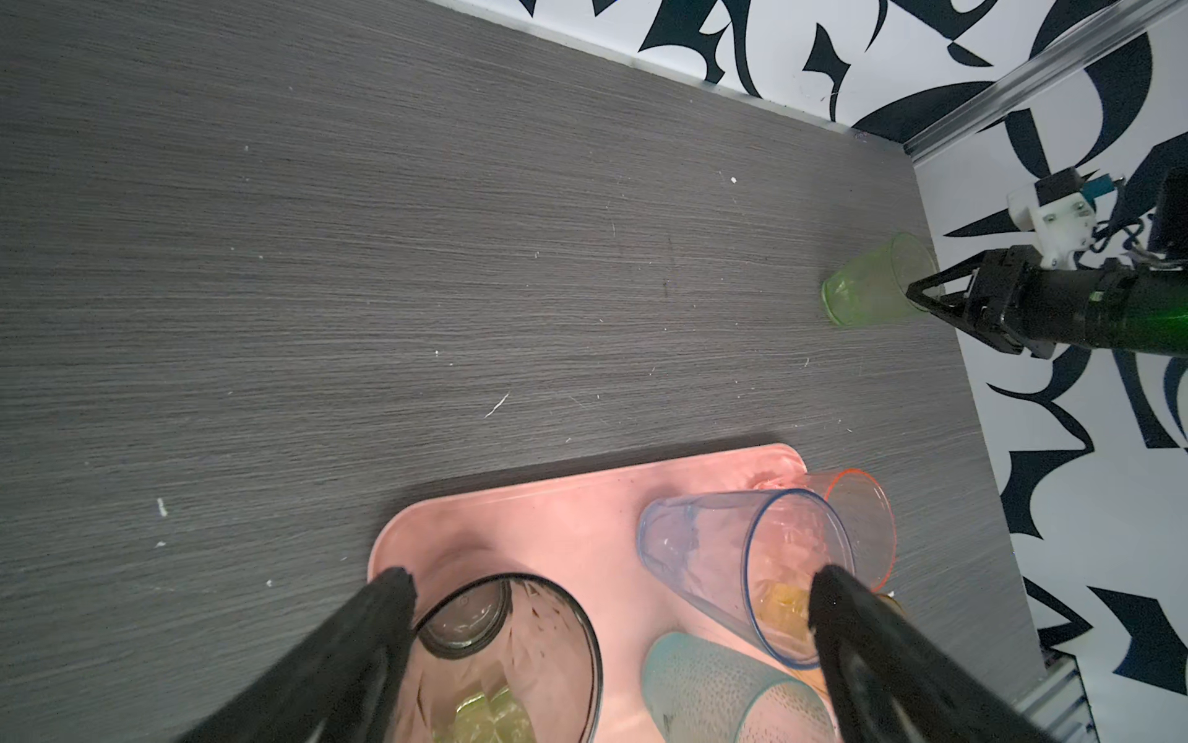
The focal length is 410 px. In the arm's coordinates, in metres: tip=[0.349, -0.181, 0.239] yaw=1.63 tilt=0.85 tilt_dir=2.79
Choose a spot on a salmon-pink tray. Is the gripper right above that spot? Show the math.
Salmon-pink tray: pixel (559, 524)
Spot straight below the gripper: (472, 524)
Offset right in the image ≈ 0.063 m
Offset up in the image ≈ -0.002 m
Image right, in the arm's axes = (cos(yaw), sin(yaw)) = (cos(1.63), sin(1.63)) = (-0.059, 0.998)
Image up, in the arm's axes = (-sin(yaw), cos(yaw)) = (-0.998, -0.059)
Move = offset right · image right + offset up · image up = 0.063 · (-0.059, 0.998) + (-0.002) · (-0.998, -0.059) = (-0.002, 0.063) m
New position = tip + move = (0.349, -0.181) + (-0.002, 0.063) = (0.347, -0.118) m
Length of the move = √((-0.002)² + 0.063²) = 0.063 m
Lined up (within 0.02 m)? 0.063 ≥ 0.02, so no
